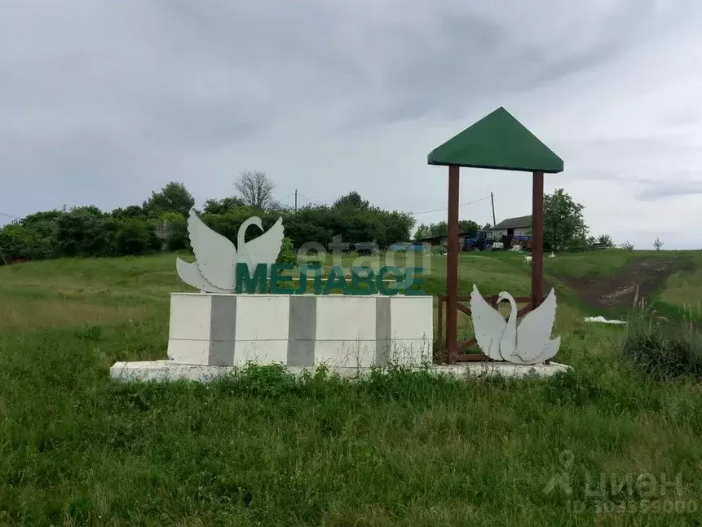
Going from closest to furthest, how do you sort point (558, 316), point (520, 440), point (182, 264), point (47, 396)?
point (520, 440)
point (47, 396)
point (182, 264)
point (558, 316)

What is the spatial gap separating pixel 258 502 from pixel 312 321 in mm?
3156

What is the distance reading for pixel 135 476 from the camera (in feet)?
12.9

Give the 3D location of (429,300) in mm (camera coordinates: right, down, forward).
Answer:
(974, 461, 6808)

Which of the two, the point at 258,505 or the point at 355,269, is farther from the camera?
the point at 355,269

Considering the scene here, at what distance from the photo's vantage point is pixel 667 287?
24.9 metres

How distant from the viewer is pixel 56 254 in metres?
37.2

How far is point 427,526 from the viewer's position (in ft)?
10.9

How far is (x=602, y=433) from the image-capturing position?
15.5 feet

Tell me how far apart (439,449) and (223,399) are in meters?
2.34

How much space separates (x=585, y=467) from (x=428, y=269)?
3880 millimetres

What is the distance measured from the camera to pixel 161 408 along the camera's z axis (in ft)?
17.5

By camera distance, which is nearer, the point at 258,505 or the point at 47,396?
the point at 258,505

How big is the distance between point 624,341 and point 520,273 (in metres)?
20.9

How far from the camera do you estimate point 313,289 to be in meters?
6.89

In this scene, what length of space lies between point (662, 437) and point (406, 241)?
131ft

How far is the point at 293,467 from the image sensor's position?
13.4 feet

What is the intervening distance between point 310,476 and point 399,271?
359 cm

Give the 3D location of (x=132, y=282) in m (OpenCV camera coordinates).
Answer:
(-9.12, 0.80, 23.26)

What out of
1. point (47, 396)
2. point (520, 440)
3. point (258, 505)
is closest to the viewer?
point (258, 505)

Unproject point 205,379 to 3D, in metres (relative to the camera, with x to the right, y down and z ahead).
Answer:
(-1.64, 1.31, 6.26)

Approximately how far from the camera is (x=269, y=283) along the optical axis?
267 inches

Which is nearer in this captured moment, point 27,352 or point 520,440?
point 520,440
